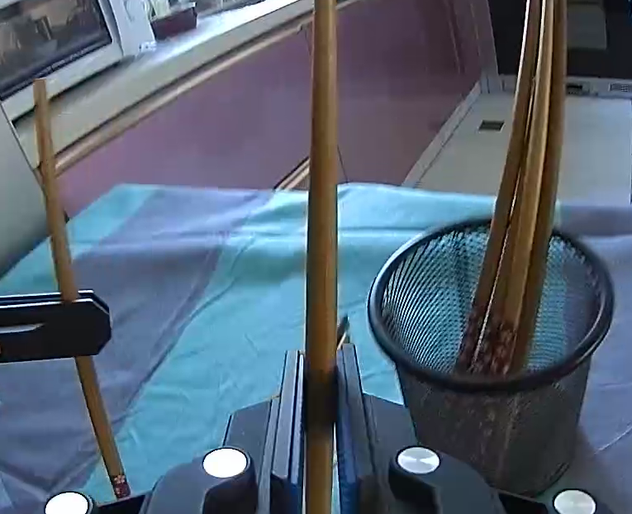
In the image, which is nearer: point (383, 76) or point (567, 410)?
point (567, 410)

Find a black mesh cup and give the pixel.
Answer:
(506, 433)

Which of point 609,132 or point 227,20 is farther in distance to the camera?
point 609,132

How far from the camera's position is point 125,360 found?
0.314 metres

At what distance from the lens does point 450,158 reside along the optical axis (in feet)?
6.025

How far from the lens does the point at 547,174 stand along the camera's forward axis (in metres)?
0.168

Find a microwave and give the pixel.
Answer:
(55, 25)

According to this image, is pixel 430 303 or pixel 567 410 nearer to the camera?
pixel 567 410

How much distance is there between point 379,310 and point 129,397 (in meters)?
0.192

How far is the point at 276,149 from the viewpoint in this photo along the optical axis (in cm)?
107.7

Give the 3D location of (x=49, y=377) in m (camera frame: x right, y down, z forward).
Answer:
(-0.189, 0.087, 0.319)

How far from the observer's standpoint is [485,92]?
224.0 centimetres

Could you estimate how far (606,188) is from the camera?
1.448 meters

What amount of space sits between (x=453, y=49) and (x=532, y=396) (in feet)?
6.878

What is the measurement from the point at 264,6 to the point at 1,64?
624 millimetres

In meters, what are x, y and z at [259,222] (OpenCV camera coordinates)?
(-0.044, -0.027, 0.398)

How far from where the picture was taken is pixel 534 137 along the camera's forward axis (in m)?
0.168

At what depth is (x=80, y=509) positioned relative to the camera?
0.066 metres

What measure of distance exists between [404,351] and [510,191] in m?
0.074
